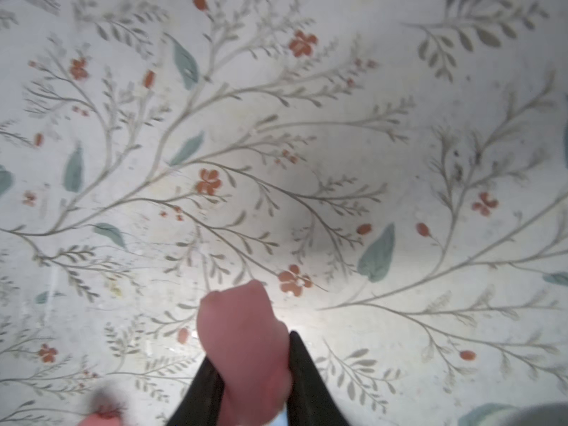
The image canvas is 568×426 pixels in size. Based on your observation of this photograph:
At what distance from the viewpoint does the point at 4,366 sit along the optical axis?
15.4 cm

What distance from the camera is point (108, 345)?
151 millimetres

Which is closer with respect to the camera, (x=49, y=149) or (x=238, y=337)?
(x=238, y=337)

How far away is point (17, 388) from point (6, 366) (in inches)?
0.68

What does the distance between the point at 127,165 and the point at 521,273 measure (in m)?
0.232

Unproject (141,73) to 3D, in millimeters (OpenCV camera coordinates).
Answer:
(-87, -79, 135)

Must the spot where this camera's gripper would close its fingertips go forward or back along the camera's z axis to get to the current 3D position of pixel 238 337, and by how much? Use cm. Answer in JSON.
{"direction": "back", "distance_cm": 2.6}

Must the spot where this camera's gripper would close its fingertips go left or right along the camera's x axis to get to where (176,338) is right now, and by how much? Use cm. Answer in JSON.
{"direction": "left", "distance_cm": 5.8}

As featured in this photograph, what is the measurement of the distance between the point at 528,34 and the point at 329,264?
0.148 metres

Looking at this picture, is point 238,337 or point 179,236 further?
point 179,236

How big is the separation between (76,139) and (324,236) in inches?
6.52

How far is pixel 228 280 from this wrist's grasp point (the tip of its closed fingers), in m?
0.057

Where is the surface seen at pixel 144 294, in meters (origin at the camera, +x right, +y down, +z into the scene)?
(-0.091, 0.050, 0.148)

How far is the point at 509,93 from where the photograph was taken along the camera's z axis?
0.443 feet

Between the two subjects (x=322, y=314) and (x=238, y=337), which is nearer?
(x=238, y=337)

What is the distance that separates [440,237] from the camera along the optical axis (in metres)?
0.142

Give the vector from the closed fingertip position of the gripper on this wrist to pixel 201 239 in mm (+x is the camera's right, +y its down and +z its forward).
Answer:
(-40, -33, 49)

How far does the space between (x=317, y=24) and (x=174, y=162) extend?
110 mm

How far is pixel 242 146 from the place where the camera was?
0.454 feet

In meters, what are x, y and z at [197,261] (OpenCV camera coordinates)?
(-0.055, 0.028, 0.145)

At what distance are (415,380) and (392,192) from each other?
10.3 cm

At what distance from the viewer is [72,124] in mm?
138

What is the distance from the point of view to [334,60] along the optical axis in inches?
5.27

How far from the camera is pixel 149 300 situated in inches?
5.82

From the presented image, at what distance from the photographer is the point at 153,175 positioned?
14.0 centimetres
